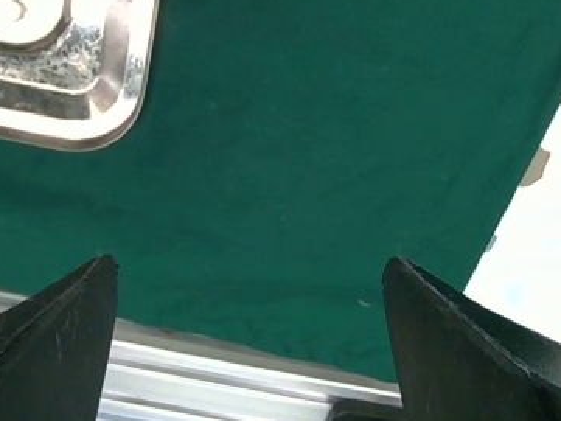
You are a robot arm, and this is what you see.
- lens-to-surface at (x=375, y=131) distance: 273 millimetres
- camera range to the surface at (x=296, y=194): 288 millimetres
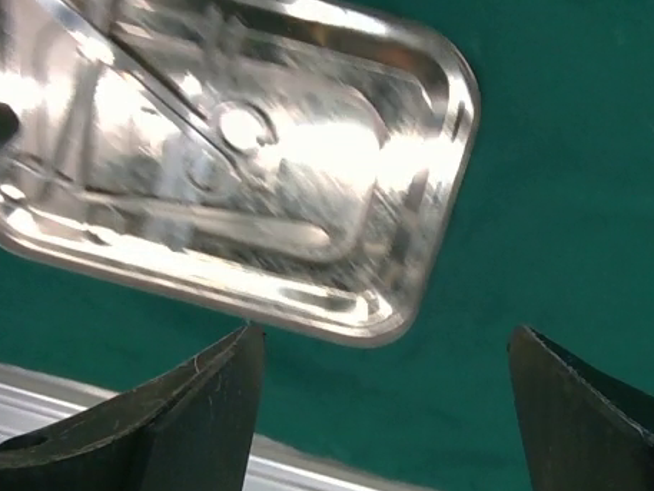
- lens-to-surface at (x=47, y=93) distance: 292 millimetres
- camera range to the surface at (x=109, y=427): 83 millimetres
